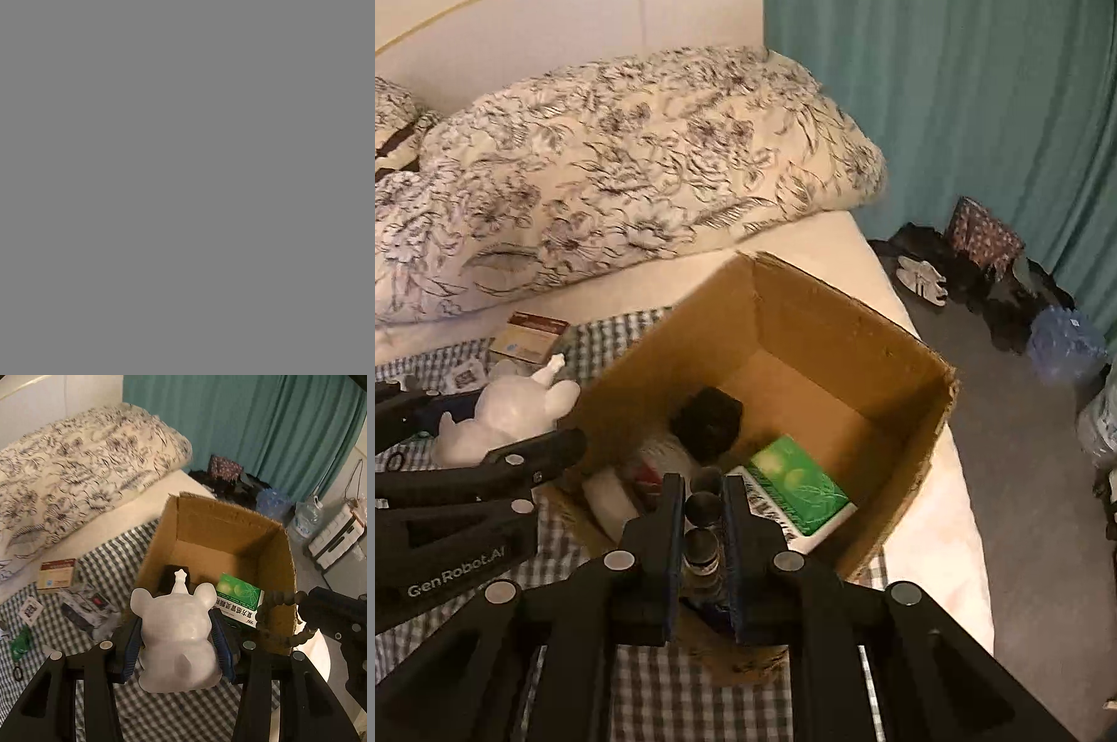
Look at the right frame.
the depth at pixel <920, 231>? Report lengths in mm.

1311

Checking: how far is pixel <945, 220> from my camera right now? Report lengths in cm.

133.9

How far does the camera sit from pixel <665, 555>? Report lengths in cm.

7.8

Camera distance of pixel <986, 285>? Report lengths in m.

1.245

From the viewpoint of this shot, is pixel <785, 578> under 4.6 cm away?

nope

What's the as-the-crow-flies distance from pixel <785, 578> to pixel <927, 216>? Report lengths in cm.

158.7

